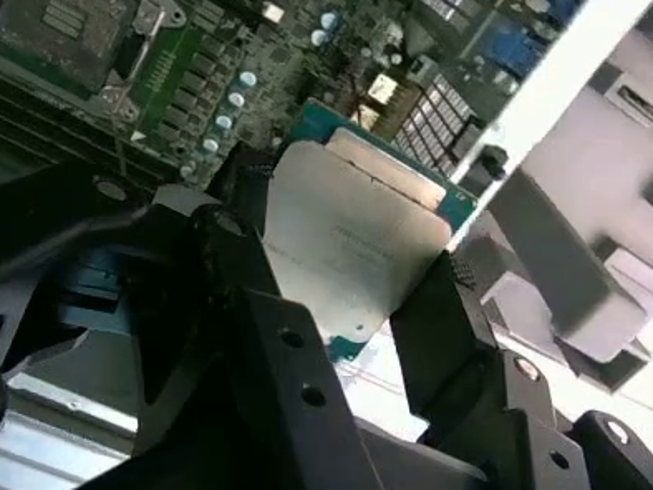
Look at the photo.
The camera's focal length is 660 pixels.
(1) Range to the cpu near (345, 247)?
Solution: 15.0 centimetres or so.
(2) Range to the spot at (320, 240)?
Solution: 14.9 centimetres or so.
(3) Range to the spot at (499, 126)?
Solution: 20.4 centimetres or so.
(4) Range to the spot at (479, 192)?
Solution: 21.6 centimetres or so.
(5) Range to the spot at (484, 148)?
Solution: 20.8 centimetres or so.
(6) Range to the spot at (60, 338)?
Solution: 10.2 centimetres or so.
